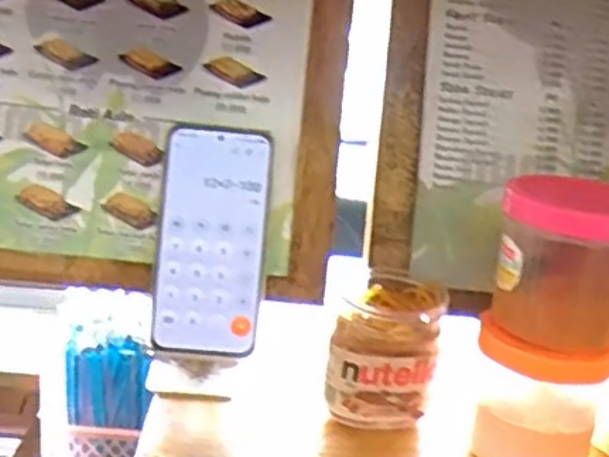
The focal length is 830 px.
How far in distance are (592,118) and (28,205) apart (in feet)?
1.423

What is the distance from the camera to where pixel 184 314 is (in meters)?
0.591

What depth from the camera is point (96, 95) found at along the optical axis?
628mm

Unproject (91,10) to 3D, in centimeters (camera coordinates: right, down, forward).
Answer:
(-16.4, -16.7, 63.3)

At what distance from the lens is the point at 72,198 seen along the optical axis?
2.030ft

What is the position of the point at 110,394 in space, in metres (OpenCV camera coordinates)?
(-0.189, 0.161, 0.804)

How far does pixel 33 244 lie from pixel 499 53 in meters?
0.381

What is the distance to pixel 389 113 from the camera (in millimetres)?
631

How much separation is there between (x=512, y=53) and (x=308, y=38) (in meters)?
0.157

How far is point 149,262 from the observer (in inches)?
24.25

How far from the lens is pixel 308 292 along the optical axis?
2.073 ft

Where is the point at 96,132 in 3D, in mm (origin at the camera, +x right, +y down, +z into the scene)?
(-157, -72, 622)

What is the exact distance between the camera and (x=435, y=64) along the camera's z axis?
2.079 ft

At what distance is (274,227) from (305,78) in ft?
0.380

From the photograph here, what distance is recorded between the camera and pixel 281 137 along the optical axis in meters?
0.633

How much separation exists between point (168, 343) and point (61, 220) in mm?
127

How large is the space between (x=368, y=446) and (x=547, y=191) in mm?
210

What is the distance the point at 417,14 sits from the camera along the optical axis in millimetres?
639
